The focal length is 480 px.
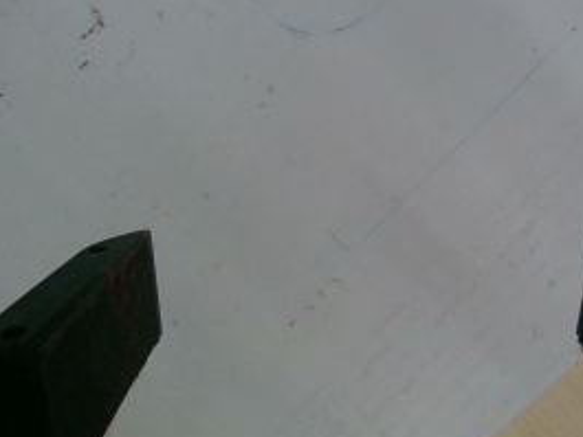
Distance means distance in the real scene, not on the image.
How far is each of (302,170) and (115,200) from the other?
0.085m

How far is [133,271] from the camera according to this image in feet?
0.291

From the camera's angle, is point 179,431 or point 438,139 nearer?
point 438,139

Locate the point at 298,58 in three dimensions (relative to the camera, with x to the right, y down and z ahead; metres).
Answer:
(0.003, -0.070, 0.209)

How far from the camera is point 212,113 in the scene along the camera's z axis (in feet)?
0.701

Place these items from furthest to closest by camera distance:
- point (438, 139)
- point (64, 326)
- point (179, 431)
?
point (179, 431), point (438, 139), point (64, 326)

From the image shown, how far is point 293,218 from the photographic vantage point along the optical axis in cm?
21.7

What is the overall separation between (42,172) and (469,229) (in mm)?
194

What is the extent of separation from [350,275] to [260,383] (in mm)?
67

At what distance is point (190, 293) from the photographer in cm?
22.3

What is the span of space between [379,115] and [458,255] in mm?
73

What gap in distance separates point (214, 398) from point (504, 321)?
141mm

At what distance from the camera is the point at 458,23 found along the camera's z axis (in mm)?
205

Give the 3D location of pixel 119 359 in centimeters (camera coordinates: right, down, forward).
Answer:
(-2.9, 2.4, 8.3)

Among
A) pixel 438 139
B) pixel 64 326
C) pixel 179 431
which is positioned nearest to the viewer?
pixel 64 326

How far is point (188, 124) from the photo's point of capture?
0.215 meters

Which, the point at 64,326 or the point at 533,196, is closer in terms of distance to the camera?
the point at 64,326

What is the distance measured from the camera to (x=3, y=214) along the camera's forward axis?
0.732 feet

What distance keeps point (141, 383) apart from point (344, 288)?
0.345 feet

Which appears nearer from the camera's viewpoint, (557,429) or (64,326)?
(64,326)

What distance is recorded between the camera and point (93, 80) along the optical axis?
21.5 centimetres

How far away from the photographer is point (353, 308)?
22.0 centimetres

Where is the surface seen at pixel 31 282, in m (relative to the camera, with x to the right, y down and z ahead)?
(-0.119, 0.029, 0.226)
